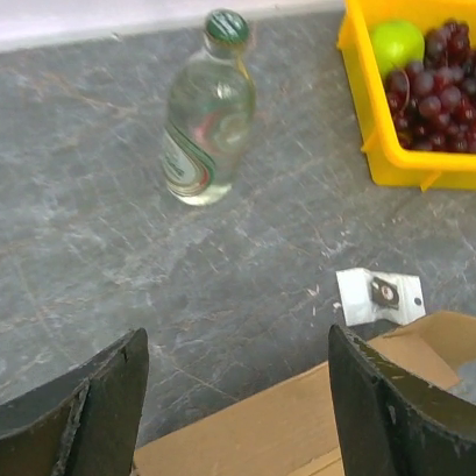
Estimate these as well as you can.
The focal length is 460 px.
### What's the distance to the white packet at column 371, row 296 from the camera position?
Approx. 40.7 centimetres.

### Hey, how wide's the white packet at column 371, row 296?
Approx. 4.4 centimetres.

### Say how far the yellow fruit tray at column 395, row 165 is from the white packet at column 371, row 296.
Approx. 12.1 centimetres.

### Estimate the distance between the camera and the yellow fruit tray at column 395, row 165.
Approx. 41.4 centimetres.

